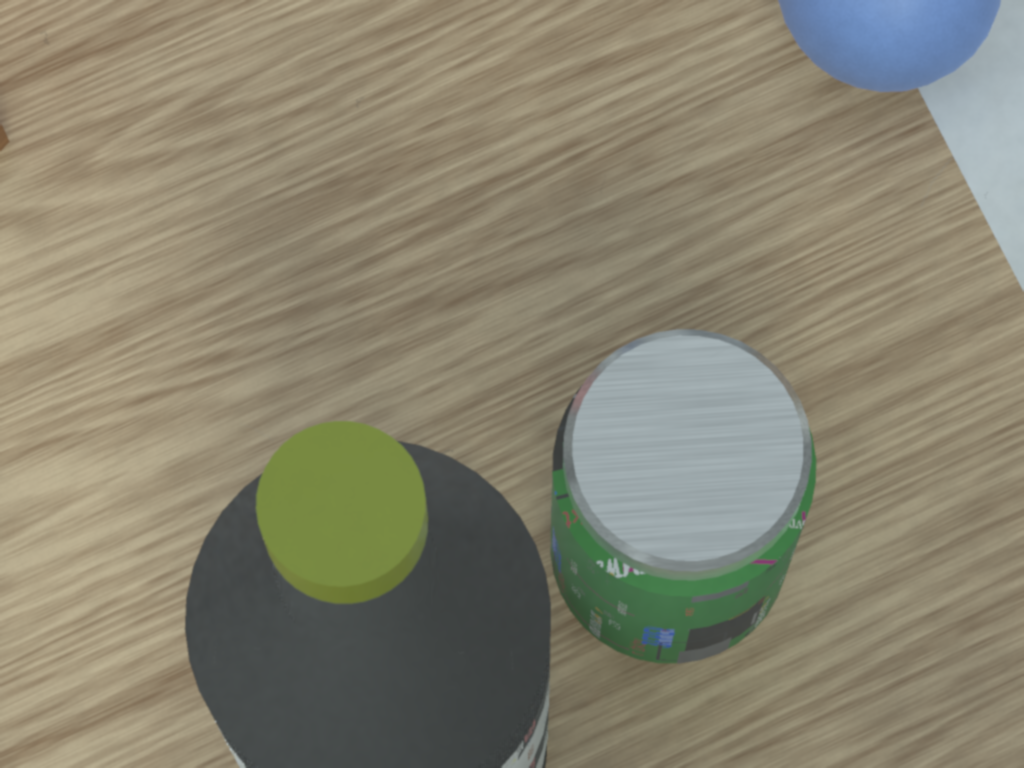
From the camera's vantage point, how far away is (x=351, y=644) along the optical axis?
71.2cm

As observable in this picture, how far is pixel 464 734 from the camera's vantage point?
2.477 feet

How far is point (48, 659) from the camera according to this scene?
3.145ft

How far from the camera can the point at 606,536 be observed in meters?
0.844

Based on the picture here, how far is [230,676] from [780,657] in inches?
9.48

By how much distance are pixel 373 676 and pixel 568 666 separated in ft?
0.773

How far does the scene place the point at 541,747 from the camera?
0.875m

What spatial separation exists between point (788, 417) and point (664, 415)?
28 millimetres

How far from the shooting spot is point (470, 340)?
0.978 m

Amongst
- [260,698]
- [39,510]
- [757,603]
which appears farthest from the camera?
[39,510]

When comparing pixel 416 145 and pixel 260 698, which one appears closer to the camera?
pixel 260 698

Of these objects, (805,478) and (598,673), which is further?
(598,673)

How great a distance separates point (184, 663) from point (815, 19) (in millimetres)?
231

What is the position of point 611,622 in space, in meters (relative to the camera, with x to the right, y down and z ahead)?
(0.024, 0.059, 0.918)

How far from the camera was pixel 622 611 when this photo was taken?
0.896m

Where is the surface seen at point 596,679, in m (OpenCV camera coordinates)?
(0.022, 0.076, 0.957)

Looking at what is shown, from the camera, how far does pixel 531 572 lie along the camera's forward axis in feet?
2.515

